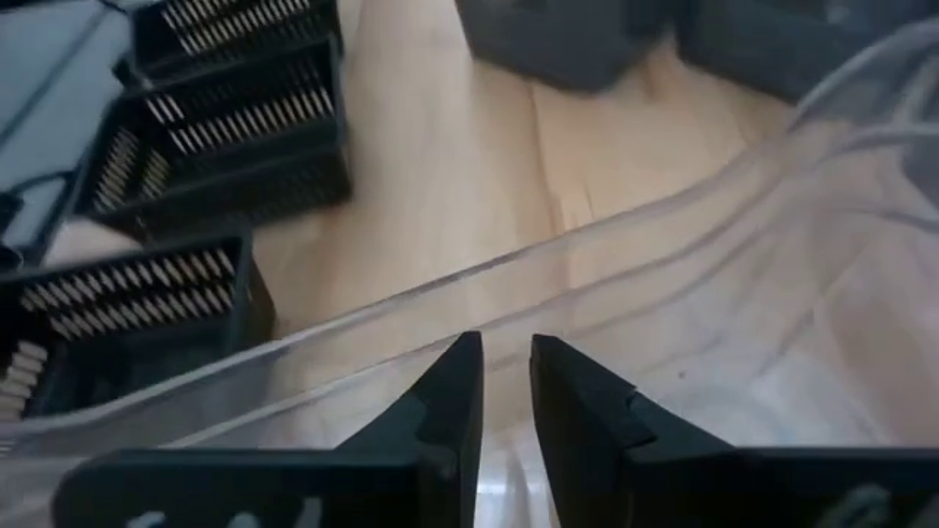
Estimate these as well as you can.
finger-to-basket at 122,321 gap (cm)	25.7
